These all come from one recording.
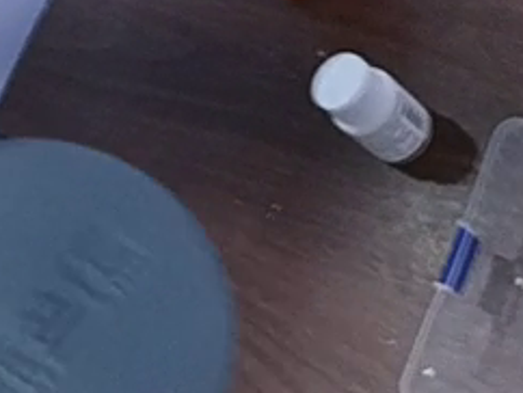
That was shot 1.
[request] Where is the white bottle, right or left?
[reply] Right
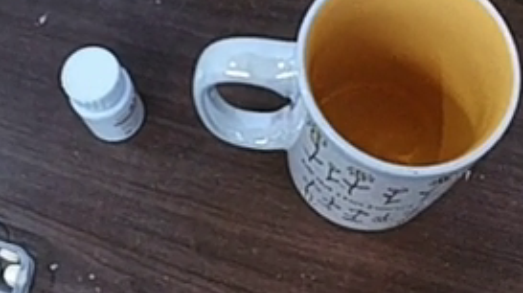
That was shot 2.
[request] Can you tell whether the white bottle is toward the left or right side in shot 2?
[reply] Left
